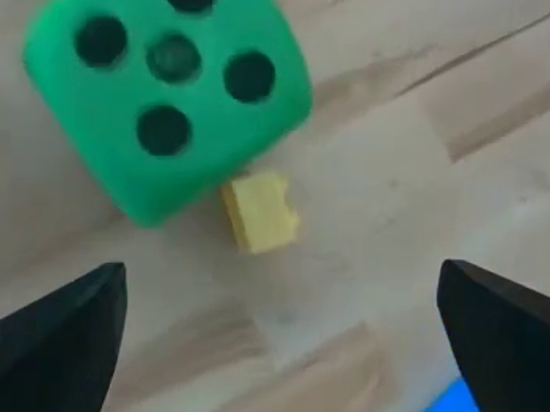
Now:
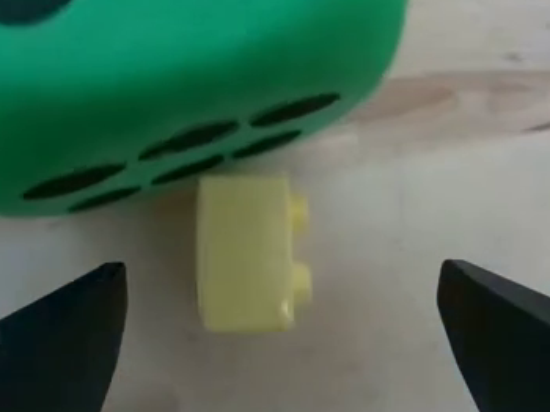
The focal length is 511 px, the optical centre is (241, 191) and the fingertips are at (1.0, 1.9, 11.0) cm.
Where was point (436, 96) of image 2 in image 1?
[341, 90]
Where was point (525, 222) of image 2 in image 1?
[405, 149]
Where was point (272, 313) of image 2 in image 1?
[285, 239]
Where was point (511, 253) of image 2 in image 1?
[402, 168]
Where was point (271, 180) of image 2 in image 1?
[266, 173]
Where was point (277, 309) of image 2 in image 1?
[287, 237]
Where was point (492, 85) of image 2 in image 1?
[369, 75]
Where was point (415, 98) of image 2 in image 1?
[331, 92]
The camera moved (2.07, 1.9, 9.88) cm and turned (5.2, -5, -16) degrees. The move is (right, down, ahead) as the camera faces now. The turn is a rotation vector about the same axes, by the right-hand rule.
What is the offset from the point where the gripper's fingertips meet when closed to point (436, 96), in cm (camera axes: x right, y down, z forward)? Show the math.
Same point in image 1: (341, 90)
Lens distortion: small
Corrected for the turn = (341, 90) rotated by (-5.2, 5, 16) degrees = (404, 173)
Disparity in y = 173 - 96 = 77 px
Pixels from centre = 173 - 191 = -18 px
Depth = (focal length × move down - pixels from centre × move ahead) / disparity = (511 × 1.9 - (-18) × 9.88) / 77 = (970.9 - (-177.84)) / 77 = 1148.74 / 77 = 14.9 cm
Right of the camera = (x - centre x) × depth / focal length = (436 - 241) × 14.9 / 511 = 5.7 cm
Down from the camera = (y - centre y) × depth / focal length = (96 - 191) × 14.9 / 511 = -2.8 cm
From the fingertips = (right, down, depth) - fingertips = (5.7, -2.8, 14.9) - (1.0, 1.9, 11.0) = (4.7, -4.7, 3.9) cm
Between the fingers? no
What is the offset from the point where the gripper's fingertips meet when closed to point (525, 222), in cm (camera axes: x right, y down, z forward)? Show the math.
Same point in image 1: (405, 149)
Lens distortion: small
Corrected for the turn = (405, 149) rotated by (-5.2, 5, 16) degrees = (454, 249)
Disparity in x = 454 - 525 = -71 px
Pixels from centre = 454 - 241 = 213 px
Depth = (focal length × move right - pixels from centre × move ahead) / disparity = (511 × 2.07 - 213 × 9.88) / (-71) = (1057.77 - 2104.44) / (-71) = -1046.67 / (-71) = 14.7 cm
Right of the camera = (x - centre x) × depth / focal length = (525 - 241) × 14.7 / 511 = 8.2 cm
Down from the camera = (y - centre y) × depth / focal length = (222 - 191) × 14.7 / 511 = 0.9 cm
From the fingertips = (right, down, depth) - fingertips = (8.2, 0.9, 14.7) - (1.0, 1.9, 11.0) = (7.2, -1.0, 3.7) cm
Between the fingers? no
